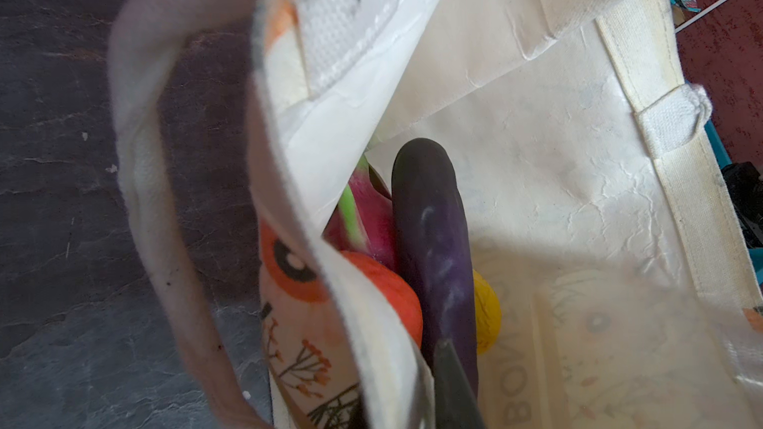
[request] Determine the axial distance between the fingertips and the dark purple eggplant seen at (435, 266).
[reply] 9.7cm
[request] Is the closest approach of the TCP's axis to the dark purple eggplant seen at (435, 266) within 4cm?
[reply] nope
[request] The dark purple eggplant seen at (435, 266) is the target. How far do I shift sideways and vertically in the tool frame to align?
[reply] 1.4cm to the right, 5.4cm down
